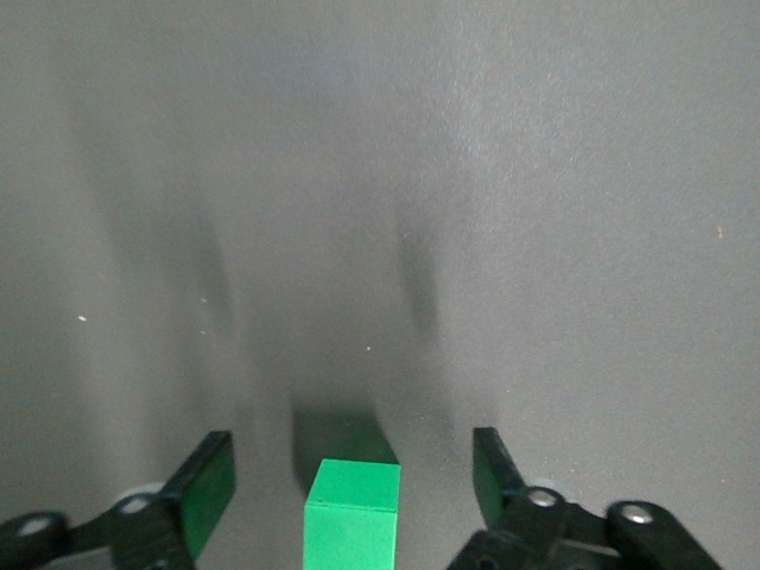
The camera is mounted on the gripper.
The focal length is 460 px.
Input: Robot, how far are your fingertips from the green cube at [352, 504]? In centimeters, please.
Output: 2.1 cm
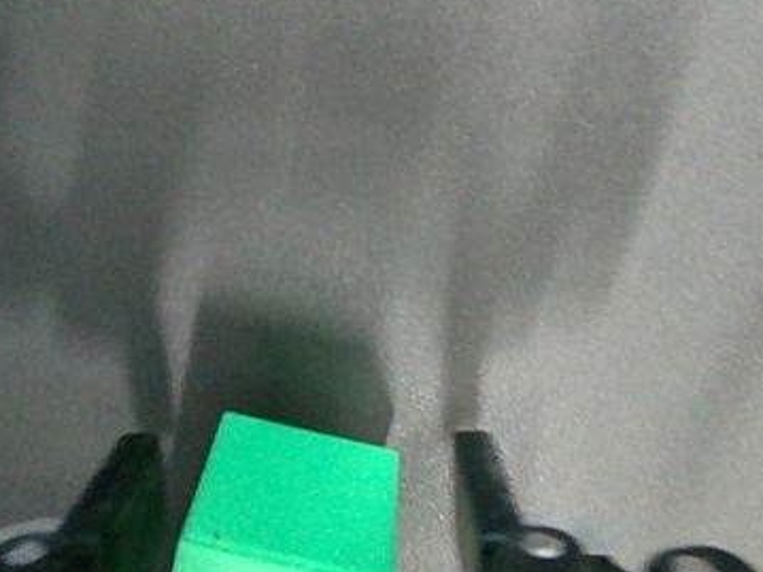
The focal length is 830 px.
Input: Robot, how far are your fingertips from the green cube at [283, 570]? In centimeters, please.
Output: 3.7 cm
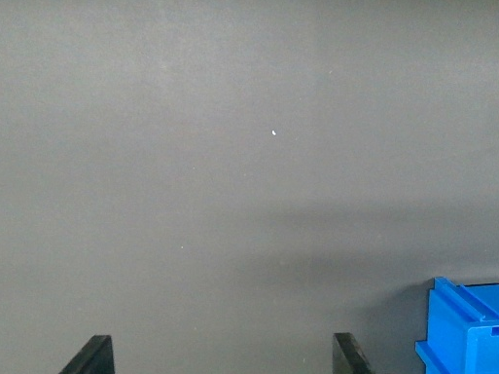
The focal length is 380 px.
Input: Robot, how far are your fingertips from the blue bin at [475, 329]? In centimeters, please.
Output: 43.9 cm
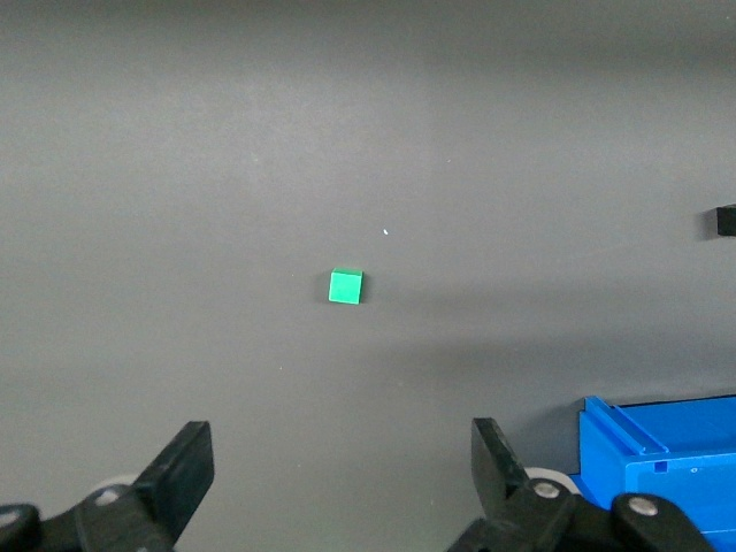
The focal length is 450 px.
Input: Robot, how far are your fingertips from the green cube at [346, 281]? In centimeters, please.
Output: 39.2 cm
